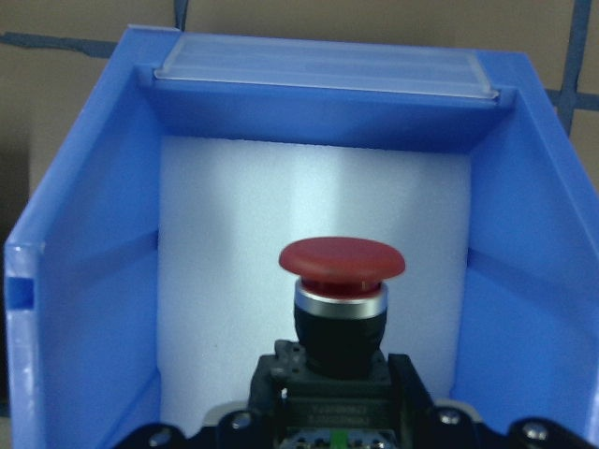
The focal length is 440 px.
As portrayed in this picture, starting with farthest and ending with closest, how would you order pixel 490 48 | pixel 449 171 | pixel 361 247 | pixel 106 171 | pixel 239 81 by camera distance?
pixel 490 48
pixel 449 171
pixel 239 81
pixel 106 171
pixel 361 247

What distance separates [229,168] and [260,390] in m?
0.14

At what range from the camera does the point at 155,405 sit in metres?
0.25

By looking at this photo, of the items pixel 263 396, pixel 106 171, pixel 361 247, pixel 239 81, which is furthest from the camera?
pixel 239 81

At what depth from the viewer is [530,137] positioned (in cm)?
18.6

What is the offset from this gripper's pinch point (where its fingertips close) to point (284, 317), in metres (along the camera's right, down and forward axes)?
(-0.021, -0.004, 0.090)

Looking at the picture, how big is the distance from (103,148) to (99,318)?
70 mm

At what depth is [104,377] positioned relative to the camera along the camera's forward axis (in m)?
0.19

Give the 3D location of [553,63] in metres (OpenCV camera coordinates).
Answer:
(0.153, -0.098, 0.262)

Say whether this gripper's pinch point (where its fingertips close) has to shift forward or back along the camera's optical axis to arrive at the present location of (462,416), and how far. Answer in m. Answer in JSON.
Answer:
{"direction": "back", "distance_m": 0.049}

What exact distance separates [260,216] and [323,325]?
0.12 m

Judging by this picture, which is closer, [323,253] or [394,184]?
[323,253]

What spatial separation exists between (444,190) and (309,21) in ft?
0.42

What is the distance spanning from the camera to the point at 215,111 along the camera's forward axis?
21.5cm

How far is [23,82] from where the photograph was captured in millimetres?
266

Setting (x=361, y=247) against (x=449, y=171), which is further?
(x=449, y=171)

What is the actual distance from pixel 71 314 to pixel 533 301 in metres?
0.18

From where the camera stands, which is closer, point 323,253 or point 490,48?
point 323,253

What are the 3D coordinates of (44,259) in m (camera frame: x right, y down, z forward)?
(-0.082, 0.011, 0.138)

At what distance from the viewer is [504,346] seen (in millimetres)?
202

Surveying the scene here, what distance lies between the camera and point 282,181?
242mm

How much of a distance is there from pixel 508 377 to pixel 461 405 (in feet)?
0.30

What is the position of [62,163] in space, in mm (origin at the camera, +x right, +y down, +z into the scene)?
(-86, -22, 156)

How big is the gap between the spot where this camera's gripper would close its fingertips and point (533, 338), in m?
0.09

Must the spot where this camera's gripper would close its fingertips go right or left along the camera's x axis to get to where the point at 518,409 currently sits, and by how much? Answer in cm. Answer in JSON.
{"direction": "right", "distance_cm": 8.2}

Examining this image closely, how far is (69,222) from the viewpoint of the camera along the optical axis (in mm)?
152

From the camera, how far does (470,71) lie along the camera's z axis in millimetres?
206
